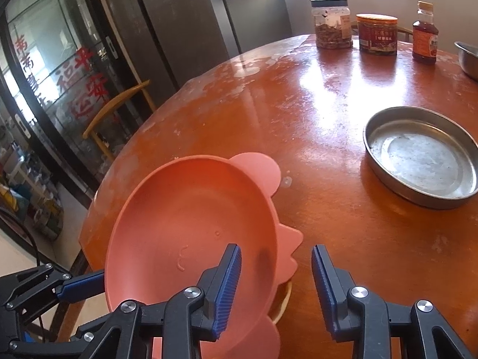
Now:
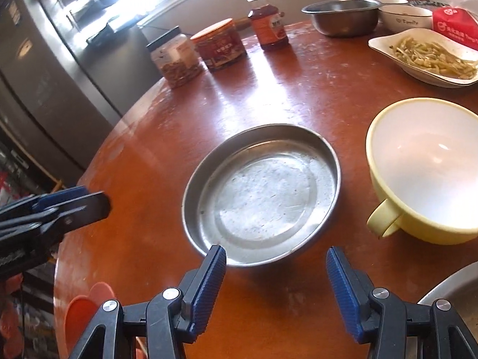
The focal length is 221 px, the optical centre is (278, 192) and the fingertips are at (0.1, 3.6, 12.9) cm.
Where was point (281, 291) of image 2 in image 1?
[433, 230]
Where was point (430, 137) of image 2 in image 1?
out of view
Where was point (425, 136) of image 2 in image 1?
out of view
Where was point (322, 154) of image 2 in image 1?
[469, 154]
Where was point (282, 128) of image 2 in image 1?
[446, 122]
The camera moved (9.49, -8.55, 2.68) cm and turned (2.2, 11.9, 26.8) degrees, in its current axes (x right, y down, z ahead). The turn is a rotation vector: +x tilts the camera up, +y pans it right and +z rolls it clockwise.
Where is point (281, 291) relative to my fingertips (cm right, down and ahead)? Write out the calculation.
Match in image 1: (433, 230)
Lens distortion: too large to triangulate
Depth ≈ 14.5 cm
Right of the camera ≈ 0.2 cm
Down from the camera ≈ 7.0 cm
From the fingertips = (right, down, depth) - fingertips = (0.2, 7.0, 14.5) - (0.1, 3.6, 12.9) = (0.1, 3.4, 1.6) cm
If I closed now, would that point be between the fingertips? no
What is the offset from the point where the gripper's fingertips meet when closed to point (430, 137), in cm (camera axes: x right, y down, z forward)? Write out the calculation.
Match in image 1: out of view, so can't triangulate
Depth ≈ 14.0 cm
Right of the camera ≈ 11.9 cm
Down from the camera ≈ -4.3 cm
From the fingertips = (right, down, depth) - fingertips = (11.9, -4.3, 14.0) - (0.1, 3.6, 12.9) = (11.8, -7.9, 1.1) cm
If I closed now, would that point be between the fingertips? no
